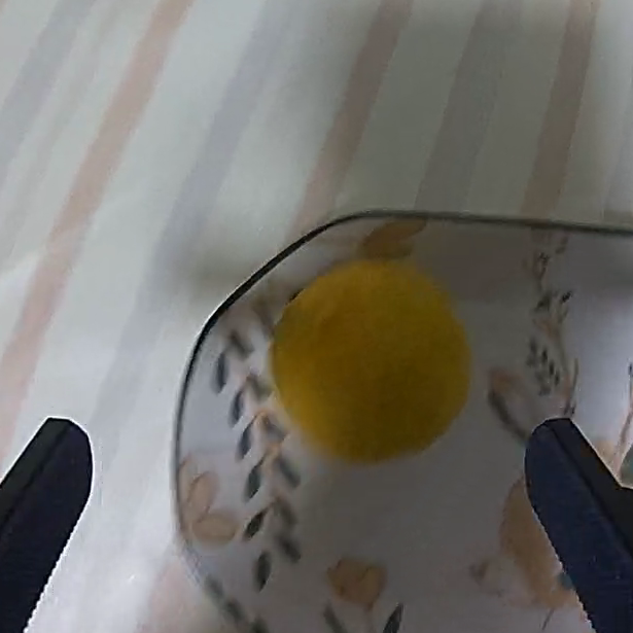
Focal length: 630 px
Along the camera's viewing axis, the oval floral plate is 0.197 m out.
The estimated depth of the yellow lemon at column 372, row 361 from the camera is 0.159 m.
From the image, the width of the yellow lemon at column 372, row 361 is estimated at 0.053 m.
